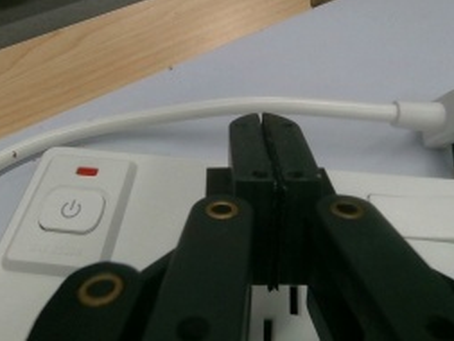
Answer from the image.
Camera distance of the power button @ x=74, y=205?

11.4 centimetres

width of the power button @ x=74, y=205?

1.8 centimetres

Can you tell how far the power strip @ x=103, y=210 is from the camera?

11.4 centimetres

